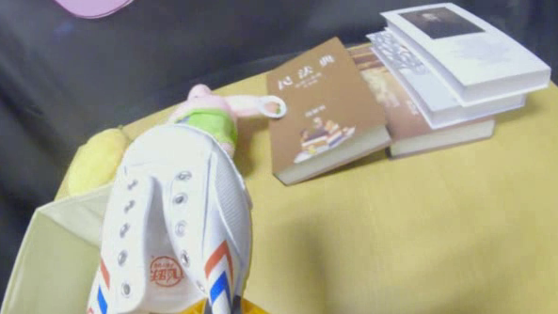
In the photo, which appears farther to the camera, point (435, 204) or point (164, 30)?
point (164, 30)

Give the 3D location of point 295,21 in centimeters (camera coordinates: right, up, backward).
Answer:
(5.6, 39.8, -72.1)

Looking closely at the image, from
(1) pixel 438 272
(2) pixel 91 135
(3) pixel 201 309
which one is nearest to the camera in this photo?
(3) pixel 201 309

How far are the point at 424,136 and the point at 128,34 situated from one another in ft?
2.510

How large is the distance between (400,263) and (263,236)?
184 millimetres

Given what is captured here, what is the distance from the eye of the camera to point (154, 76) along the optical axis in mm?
825

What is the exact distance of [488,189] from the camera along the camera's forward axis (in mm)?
329

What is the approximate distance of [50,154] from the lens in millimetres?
833

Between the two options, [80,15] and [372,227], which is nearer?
[372,227]

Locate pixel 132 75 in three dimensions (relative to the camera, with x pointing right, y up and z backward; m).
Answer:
(-0.420, 0.287, -0.812)

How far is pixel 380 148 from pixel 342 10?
506 millimetres

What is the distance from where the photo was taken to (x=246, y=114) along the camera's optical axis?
500mm

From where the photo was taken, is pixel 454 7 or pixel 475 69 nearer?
pixel 475 69

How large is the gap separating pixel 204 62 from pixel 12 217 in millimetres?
791

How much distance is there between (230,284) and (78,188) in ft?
1.703

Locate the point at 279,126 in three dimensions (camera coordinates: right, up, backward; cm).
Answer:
(0.2, 5.5, -48.0)

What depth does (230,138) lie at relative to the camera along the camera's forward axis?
453mm

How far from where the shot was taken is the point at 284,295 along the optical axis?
332mm

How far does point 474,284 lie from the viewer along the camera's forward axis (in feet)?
0.866

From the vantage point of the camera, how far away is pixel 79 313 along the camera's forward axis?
12.48 inches

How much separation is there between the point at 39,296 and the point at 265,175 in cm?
39.1

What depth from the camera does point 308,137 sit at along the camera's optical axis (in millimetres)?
425

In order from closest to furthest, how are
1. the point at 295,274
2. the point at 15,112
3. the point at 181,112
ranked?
the point at 295,274
the point at 181,112
the point at 15,112
